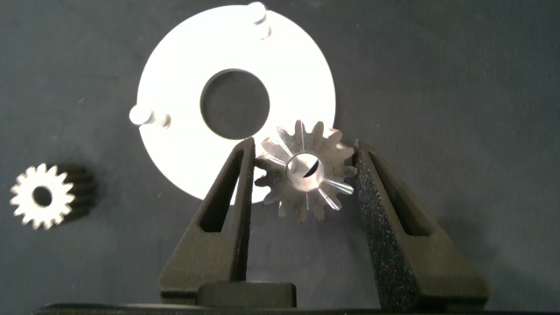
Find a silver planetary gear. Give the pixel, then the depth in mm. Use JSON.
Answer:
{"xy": [302, 171], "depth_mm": 116}

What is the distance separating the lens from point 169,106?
19.9 cm

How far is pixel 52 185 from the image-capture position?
183mm

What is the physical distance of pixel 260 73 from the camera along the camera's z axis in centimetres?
19.7

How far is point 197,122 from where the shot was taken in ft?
0.650

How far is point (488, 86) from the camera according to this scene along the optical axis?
19.7 cm

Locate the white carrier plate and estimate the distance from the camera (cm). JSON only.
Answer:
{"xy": [175, 105], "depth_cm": 19.9}

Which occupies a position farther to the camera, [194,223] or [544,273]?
[544,273]

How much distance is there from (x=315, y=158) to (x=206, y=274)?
67mm

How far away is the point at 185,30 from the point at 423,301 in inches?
8.13

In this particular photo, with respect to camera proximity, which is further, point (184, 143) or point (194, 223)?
point (184, 143)

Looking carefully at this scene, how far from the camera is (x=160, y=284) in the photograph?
65 mm

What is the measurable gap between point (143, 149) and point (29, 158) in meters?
0.087

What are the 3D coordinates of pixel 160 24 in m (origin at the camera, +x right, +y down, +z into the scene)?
(-0.086, -0.097, 0.204)

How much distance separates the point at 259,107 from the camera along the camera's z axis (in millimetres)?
201

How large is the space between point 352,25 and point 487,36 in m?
0.095

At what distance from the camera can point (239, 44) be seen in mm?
197

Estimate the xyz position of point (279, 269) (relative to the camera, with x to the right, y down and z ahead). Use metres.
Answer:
(0.000, 0.080, 0.203)
